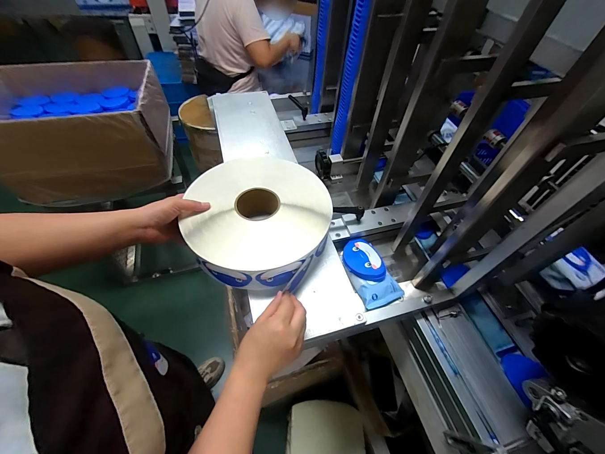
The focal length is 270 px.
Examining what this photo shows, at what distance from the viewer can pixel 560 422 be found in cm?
30.8

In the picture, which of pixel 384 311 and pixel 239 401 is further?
pixel 384 311

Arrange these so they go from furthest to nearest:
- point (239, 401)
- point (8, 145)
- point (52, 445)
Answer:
point (8, 145) → point (239, 401) → point (52, 445)

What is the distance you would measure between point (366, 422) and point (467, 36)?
1116 mm

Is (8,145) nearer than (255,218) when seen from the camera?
No

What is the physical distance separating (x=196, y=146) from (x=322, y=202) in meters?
1.29

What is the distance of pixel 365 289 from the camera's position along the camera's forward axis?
0.50 meters

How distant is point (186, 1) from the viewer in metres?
1.49

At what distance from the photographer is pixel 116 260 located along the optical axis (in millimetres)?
1381

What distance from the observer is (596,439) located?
0.934 ft

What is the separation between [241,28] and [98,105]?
2.128 ft

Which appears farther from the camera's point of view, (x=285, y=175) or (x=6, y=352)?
(x=285, y=175)

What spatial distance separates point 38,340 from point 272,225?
0.31 metres

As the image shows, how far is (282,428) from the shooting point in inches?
43.83

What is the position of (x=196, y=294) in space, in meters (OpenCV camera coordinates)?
(-0.589, 0.376, 1.474)

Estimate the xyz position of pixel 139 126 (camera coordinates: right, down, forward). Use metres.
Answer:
(-0.484, -0.299, 0.787)

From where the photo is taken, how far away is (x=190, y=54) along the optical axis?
5.202 ft

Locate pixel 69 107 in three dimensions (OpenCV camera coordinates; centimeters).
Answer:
(-81.8, -41.9, 93.0)

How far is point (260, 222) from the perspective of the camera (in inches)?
18.32

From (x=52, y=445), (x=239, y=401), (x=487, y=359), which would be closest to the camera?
(x=52, y=445)

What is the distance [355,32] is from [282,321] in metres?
0.59

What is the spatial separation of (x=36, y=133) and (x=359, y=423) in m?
1.35

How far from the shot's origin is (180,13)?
4.842 ft
